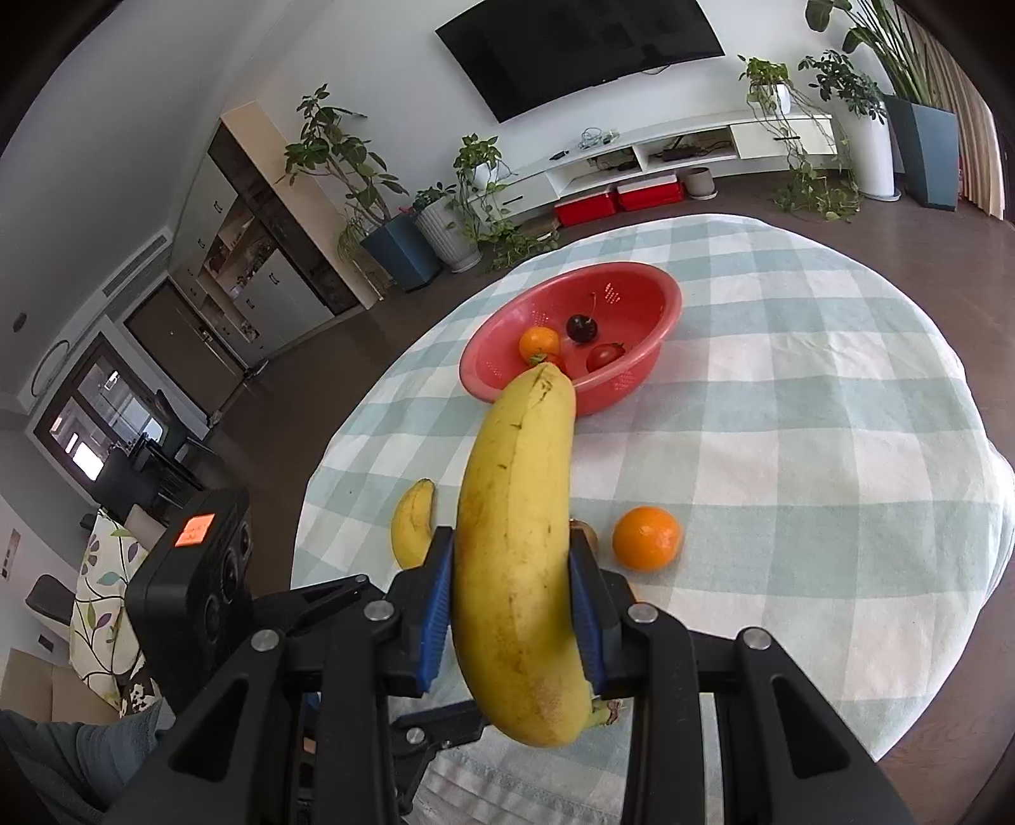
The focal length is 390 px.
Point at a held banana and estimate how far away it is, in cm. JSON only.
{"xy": [516, 559], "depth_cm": 9.7}
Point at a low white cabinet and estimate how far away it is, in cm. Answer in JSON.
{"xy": [667, 148], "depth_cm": 149.4}
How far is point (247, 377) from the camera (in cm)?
457.1
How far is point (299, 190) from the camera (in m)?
2.309
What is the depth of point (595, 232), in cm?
180.3
